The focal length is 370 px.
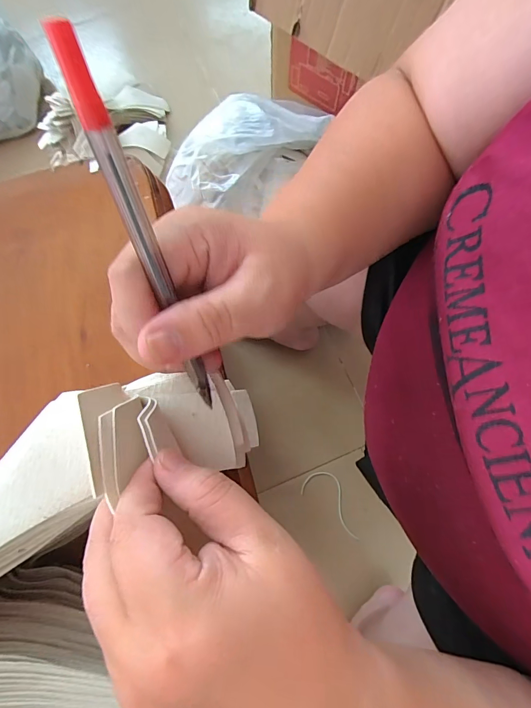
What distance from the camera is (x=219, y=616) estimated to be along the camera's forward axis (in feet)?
0.392

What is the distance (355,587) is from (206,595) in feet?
2.029

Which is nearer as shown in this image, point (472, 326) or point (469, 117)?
point (472, 326)

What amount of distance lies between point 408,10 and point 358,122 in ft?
1.196

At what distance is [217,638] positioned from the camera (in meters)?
0.116

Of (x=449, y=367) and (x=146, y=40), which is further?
(x=146, y=40)

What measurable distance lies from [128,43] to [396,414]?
1.051 m

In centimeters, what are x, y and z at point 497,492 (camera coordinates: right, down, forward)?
(10.5, 6.3, 16.5)

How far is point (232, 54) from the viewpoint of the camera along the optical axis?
0.881 meters

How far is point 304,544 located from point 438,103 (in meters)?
0.659

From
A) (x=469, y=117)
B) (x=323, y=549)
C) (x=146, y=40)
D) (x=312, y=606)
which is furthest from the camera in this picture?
(x=146, y=40)

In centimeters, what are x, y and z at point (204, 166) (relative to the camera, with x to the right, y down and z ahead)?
(-9.3, -28.9, 56.3)

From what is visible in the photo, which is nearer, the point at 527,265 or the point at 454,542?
the point at 527,265

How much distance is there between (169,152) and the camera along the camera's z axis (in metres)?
0.772

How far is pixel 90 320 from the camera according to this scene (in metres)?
0.309

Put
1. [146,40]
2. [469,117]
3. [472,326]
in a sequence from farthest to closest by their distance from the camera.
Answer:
[146,40] → [469,117] → [472,326]

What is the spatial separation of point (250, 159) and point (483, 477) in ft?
1.949

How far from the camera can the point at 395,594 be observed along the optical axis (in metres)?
0.596

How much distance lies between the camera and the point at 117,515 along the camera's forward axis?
0.463ft

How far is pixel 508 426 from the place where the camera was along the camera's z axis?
0.544 feet

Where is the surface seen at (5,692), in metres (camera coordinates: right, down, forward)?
(-0.114, 0.148, 0.161)

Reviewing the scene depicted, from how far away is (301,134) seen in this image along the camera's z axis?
0.604 metres

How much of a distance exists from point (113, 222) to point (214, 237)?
0.726 feet
